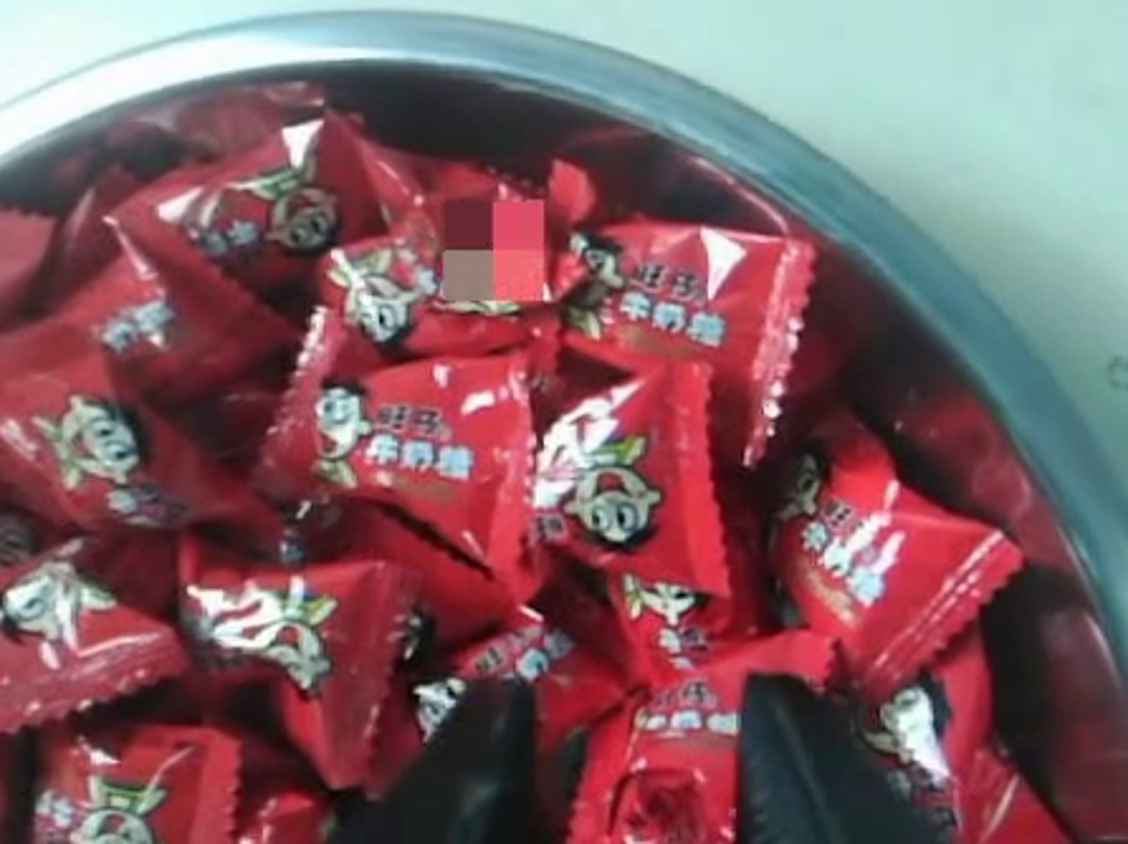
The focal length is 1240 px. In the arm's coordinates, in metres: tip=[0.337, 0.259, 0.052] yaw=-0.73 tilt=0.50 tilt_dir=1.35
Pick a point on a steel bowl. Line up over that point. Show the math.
Steel bowl: at (1106, 718)
Spot straight below the gripper: (713, 706)
Offset right in the image ≈ 0.047 m
Offset up in the image ≈ 0.001 m
Image right, in the arm's axes = (cos(yaw), sin(yaw)) = (cos(-0.73), sin(-0.73)) = (0.745, -0.667)
Image up, in the arm's axes = (-sin(yaw), cos(yaw)) = (0.667, 0.745)
Move = offset right * image right + offset up * image up = 0.047 * (0.745, -0.667) + 0.001 * (0.667, 0.745) = (0.036, -0.031) m
Target = tip + move = (0.337, 0.259) + (0.036, -0.031) = (0.373, 0.228) m
Distance to move = sqrt(0.036^2 + (-0.031)^2) = 0.048 m
Lined up before the move (within 0.02 m)? 0.048 >= 0.02, so no
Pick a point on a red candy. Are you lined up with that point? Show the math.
Red candy: at (886, 572)
Spot straight below the gripper: (713, 706)
Offset right in the image ≈ 0.021 m
Offset up in the image ≈ 0.017 m
Image right, in the arm's axes = (cos(yaw), sin(yaw)) = (cos(-0.73), sin(-0.73)) = (0.745, -0.667)
Image up, in the arm's axes = (-sin(yaw), cos(yaw)) = (0.667, 0.745)
Move = offset right * image right + offset up * image up = 0.021 * (0.745, -0.667) + 0.017 * (0.667, 0.745) = (0.027, -0.001) m
Target = tip + move = (0.337, 0.259) + (0.027, -0.001) = (0.364, 0.258) m
Distance to move = sqrt(0.027^2 + (-0.001)^2) = 0.027 m
Lined up (within 0.02 m)? 0.027 >= 0.02, so no
